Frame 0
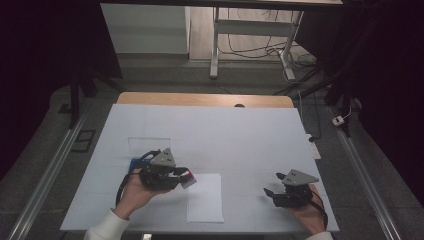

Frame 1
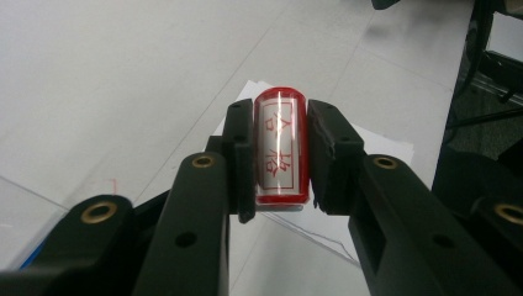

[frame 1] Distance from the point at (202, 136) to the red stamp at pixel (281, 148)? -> 135 mm
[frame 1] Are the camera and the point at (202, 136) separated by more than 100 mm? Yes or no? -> yes
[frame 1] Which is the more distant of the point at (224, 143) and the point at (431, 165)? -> the point at (431, 165)
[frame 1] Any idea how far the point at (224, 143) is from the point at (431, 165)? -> 217 mm
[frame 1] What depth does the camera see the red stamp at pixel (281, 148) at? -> 104 mm
